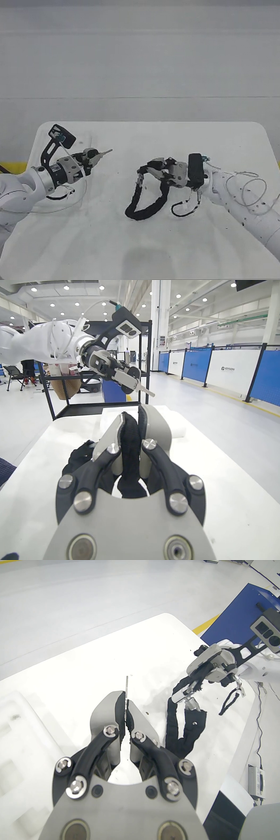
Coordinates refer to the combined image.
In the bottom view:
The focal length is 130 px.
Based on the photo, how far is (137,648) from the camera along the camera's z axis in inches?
18.93

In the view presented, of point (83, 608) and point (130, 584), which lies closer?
point (83, 608)

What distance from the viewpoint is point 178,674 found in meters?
0.49

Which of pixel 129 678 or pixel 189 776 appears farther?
pixel 129 678

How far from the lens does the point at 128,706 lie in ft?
0.39

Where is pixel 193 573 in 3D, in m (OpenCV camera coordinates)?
(1.347, -3.155, 3.113)

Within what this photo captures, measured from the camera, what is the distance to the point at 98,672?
377 millimetres

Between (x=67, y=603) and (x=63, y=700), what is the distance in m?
1.63

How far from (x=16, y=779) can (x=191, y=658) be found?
66.0 cm

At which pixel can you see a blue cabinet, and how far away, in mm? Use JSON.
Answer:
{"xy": [243, 612], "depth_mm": 856}

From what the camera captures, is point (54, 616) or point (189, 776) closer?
point (189, 776)

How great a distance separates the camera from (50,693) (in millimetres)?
299

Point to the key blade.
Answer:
(126, 688)

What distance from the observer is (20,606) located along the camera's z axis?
3.588 ft

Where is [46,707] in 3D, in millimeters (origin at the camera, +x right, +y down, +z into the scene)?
(-229, 20, 281)

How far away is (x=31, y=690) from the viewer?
0.932 ft

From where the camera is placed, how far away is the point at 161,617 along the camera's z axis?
2.065ft

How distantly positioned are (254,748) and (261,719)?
0.45 meters

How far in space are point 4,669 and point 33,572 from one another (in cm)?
158.4
